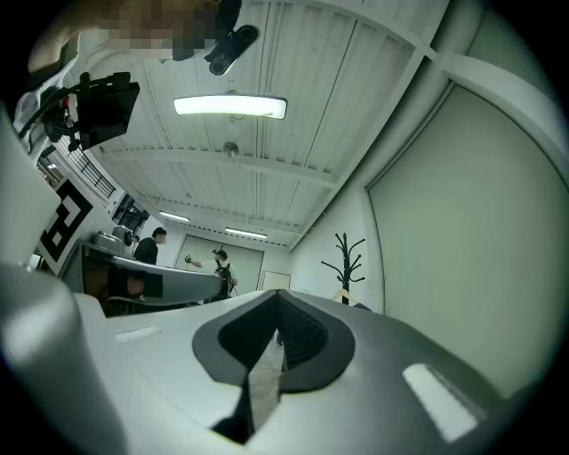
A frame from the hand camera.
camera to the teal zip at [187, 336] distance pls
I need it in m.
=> Not in view
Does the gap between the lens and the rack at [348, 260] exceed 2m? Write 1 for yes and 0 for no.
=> 0
